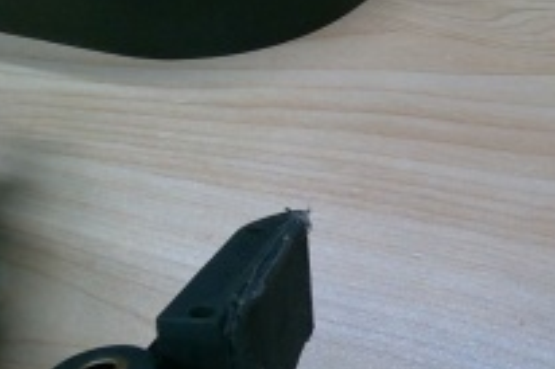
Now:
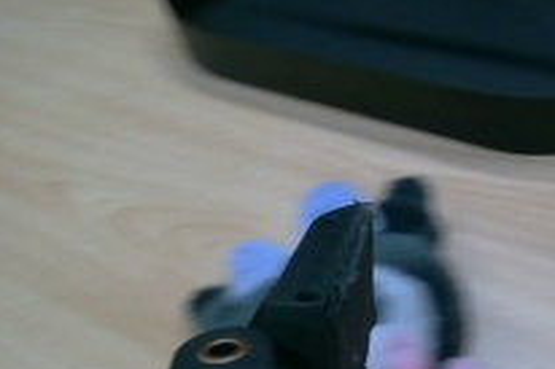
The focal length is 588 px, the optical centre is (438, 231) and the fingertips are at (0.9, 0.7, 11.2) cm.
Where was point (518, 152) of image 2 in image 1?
[163, 56]
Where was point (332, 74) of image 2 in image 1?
out of view
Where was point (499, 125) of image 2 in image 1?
[136, 22]
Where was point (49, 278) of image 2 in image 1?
out of view
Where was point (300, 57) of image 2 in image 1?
out of view
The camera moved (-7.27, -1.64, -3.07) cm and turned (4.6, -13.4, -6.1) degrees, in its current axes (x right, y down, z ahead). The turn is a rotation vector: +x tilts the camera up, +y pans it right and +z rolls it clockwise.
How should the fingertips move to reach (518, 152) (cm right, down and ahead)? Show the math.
Same point in image 1: (163, 56)
Lens distortion: small
Without the rotation = (163, 56) rotated by (-4.6, 13.4, 6.1) degrees = (336, 98)
Disparity in x = 336 − 518 = -182 px
Pixels from centre = 336 − 438 = -102 px
Depth = (focal length × move right − pixels from centre × move ahead) / disparity = (588 × (-7.27) − (-102) × (-3.07)) / (-182) = (-4274.76 − 313.14) / (-182) = -4587.9 / (-182) = 25.2 cm
Right of the camera = (x − centre x) × depth / focal length = (518 − 438) × 25.2 / 588 = 3.4 cm
Down from the camera = (y − centre y) × depth / focal length = (152 − 231) × 25.2 / 588 = -3.4 cm
Offset = (right, down, depth) − fingertips = (3.4, -3.4, 25.2) − (0.9, 0.7, 11.2) = (2.5, -4.1, 14.0) cm
Is that point where the fingertips would close? no
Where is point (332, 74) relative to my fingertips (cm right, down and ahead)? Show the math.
Same point in image 1: out of view, so can't triangulate
Depth ≈ 26.7 cm
Right of the camera = (x − centre x) × depth / focal length = (332 − 438) × 26.7 / 588 = -4.8 cm
Down from the camera = (y − centre y) × depth / focal length = (74 − 231) × 26.7 / 588 = -7.1 cm
Offset = (right, down, depth) − fingertips = (-4.8, -7.1, 26.7) − (0.9, 0.7, 11.2) = (-5.7, -7.8, 15.5) cm
Is that point where the fingertips would close? no
